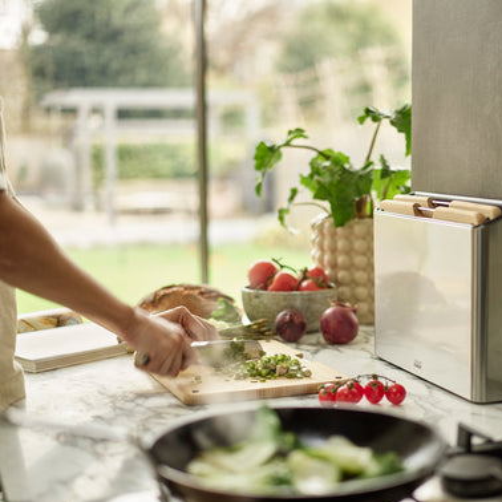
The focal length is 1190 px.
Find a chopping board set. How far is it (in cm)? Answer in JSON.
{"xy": [246, 388], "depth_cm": 151.2}
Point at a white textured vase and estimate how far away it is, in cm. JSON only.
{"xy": [348, 260], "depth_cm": 196.3}
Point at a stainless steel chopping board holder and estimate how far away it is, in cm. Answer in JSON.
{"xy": [452, 299], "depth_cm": 145.5}
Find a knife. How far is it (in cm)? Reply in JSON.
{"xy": [219, 352], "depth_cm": 159.8}
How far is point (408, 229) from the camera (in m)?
1.55
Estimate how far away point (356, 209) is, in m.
1.99
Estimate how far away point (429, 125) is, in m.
1.67
